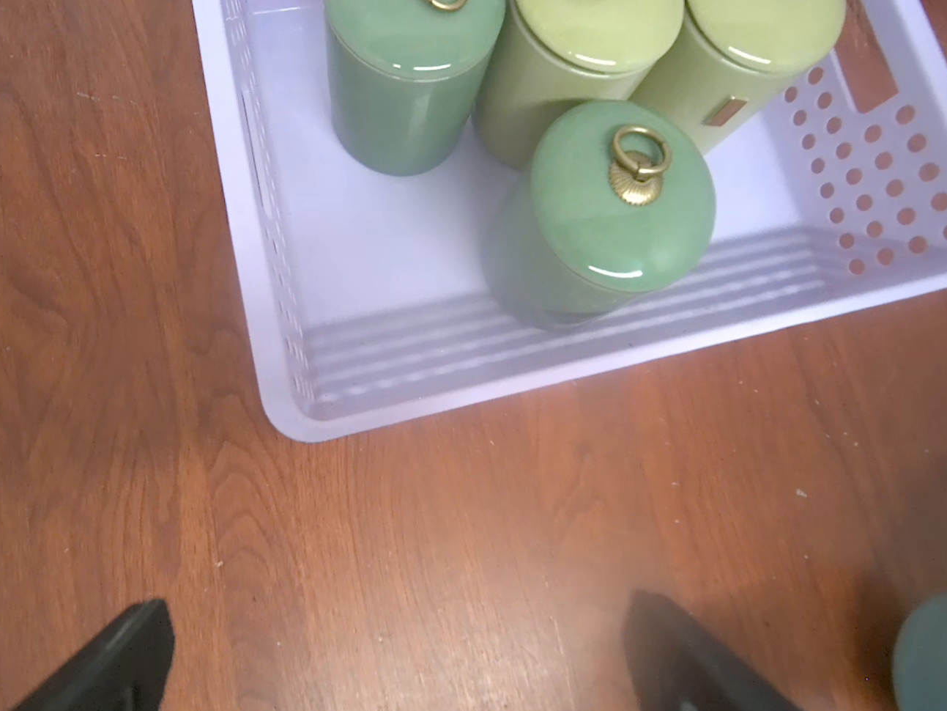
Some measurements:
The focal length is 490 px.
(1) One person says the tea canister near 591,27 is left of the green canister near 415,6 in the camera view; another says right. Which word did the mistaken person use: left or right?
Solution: left
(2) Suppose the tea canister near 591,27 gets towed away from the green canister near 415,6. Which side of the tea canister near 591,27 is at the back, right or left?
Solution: left
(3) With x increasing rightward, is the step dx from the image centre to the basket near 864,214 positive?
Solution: yes
